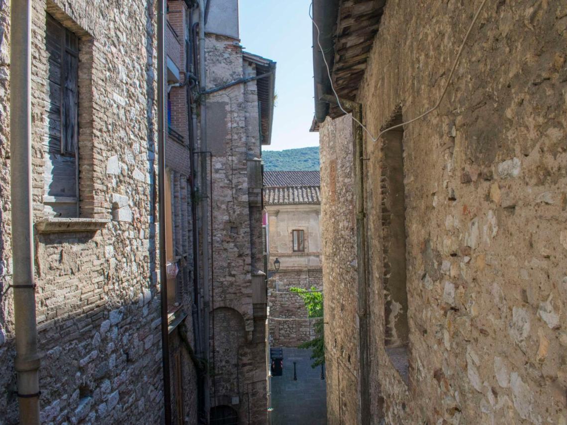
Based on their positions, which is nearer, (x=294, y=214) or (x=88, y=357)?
(x=88, y=357)

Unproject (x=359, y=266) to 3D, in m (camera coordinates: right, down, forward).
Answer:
(0.85, 0.61, 5.66)

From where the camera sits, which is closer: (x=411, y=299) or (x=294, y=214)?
(x=411, y=299)

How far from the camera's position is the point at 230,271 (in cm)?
1040

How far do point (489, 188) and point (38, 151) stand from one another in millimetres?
2943

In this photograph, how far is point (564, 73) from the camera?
57.8 inches

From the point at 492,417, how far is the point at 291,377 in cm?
1693

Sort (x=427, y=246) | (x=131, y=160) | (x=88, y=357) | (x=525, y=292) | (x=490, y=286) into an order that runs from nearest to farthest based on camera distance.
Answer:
1. (x=525, y=292)
2. (x=490, y=286)
3. (x=427, y=246)
4. (x=88, y=357)
5. (x=131, y=160)

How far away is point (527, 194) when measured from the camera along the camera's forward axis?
1710 millimetres

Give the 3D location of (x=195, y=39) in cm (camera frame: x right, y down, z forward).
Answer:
(-182, -358, 1035)

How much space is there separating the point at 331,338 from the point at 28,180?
32.5 ft

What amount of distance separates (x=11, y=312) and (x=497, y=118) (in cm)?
300

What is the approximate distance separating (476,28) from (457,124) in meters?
0.46

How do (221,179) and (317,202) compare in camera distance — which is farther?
(317,202)

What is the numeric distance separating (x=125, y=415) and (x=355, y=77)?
431 centimetres

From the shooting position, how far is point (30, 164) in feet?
10.6

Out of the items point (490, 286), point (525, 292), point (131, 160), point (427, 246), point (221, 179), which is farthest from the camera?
point (221, 179)

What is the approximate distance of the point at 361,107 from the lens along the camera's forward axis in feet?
18.8

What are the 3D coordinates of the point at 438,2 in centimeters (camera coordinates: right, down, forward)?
(80, -109, 260)

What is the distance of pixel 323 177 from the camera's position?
13.3 meters

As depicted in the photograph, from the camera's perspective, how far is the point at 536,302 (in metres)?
1.66

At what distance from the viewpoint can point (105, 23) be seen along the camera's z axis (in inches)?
190

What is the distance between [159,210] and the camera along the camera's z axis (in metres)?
6.27
